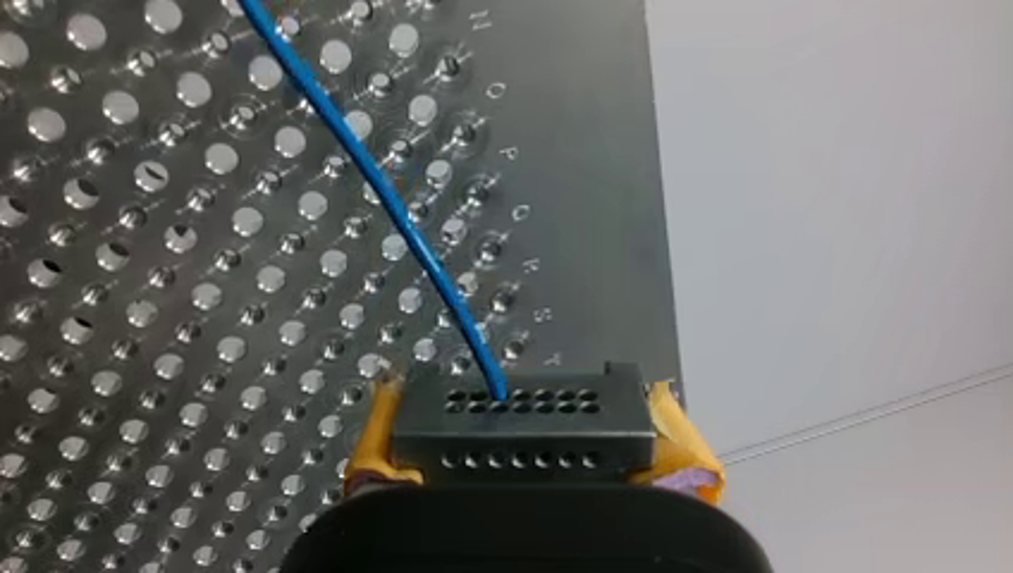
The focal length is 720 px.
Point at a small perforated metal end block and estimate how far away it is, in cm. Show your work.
Position in the image: (567, 433)
Endpoints: (395, 423), (651, 423)
Span in the image = 651 - 395 = 256 px
True span ≈ 4.0 cm
Distance = focal length * true span / span in the image = 720 * 4.0 / 256 = 11.2 cm
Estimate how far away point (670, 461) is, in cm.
11.2
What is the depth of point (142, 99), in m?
0.198
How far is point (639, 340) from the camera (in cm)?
26.7
